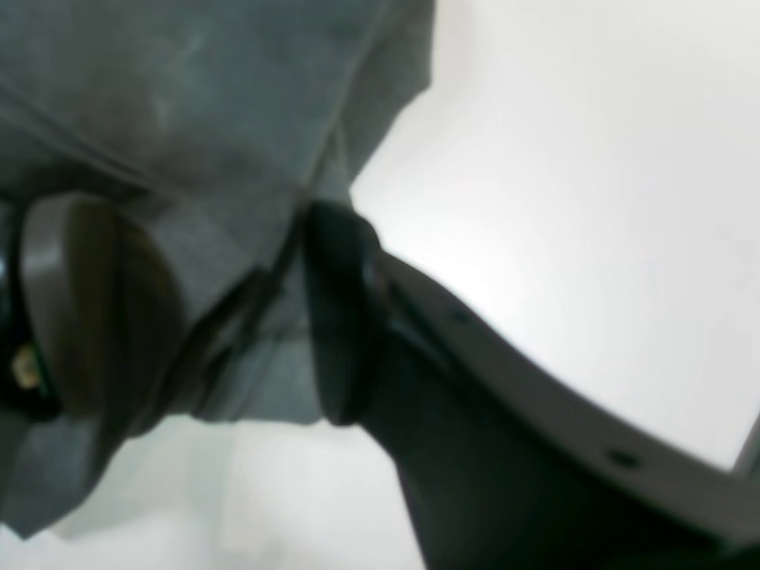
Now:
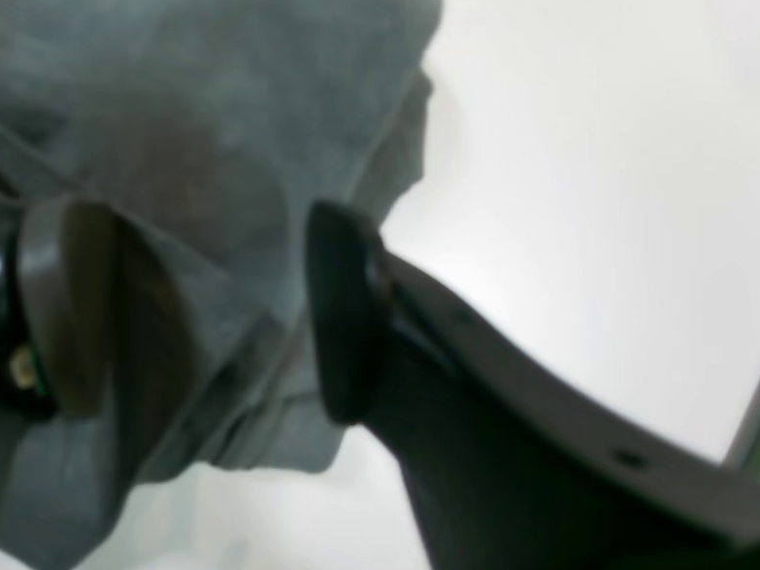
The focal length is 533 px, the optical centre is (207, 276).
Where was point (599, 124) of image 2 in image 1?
[637, 12]
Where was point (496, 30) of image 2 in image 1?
out of view
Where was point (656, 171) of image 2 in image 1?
[702, 66]
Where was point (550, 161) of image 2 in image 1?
[581, 56]
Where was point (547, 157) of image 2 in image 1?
[578, 52]
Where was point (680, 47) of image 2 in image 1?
out of view
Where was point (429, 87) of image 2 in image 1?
out of view
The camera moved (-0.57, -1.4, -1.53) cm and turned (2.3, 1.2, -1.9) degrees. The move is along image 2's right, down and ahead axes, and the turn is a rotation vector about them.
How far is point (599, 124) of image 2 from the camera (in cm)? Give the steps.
Same point in image 1: (637, 12)
Lens distortion: small
Corrected for the turn = (637, 12) rotated by (-2.3, -1.2, 1.9) degrees = (619, 56)
Shift in y = 56 − 124 = -68 px
Pixels from centre = 56 − 276 = -220 px
Depth = (focal length × move down − pixels from centre × move ahead) / shift = (533 × (-1.4) − (-220) × (-1.53)) / (-68) = (-746.2 − 336.6) / (-68) = -1082.8 / (-68) = 15.9 cm
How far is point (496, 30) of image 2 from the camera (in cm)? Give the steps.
Same point in image 1: out of view, so can't triangulate
Depth by eye ≈ 14.4 cm
